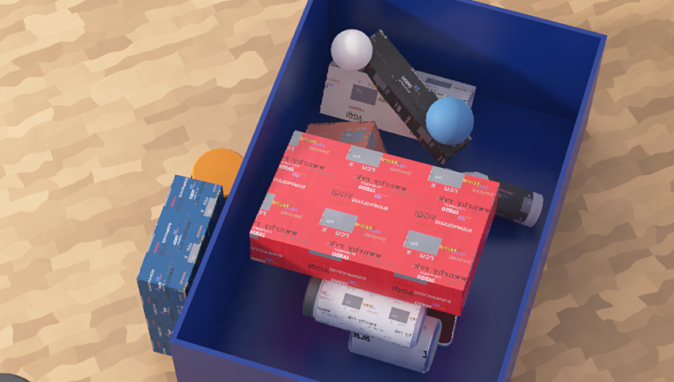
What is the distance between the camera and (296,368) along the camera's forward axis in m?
2.33

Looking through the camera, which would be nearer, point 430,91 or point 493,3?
point 430,91

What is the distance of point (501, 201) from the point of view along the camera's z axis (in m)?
2.39

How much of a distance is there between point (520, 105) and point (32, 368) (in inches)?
31.08

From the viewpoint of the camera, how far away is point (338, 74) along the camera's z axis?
2451 mm

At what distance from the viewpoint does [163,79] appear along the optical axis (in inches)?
100.92

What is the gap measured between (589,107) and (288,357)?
0.54m

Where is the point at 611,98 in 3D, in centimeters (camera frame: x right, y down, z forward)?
(40.1, -13.5, 254.4)

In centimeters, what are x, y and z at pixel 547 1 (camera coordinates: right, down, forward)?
(31.7, -28.6, 262.9)

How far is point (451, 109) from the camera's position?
2347 millimetres

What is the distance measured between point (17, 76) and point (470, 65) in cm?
66.6

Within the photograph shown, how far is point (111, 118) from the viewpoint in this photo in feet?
8.30

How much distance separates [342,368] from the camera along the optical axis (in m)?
2.33

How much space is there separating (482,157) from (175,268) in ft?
1.78

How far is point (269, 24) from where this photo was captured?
2.61m
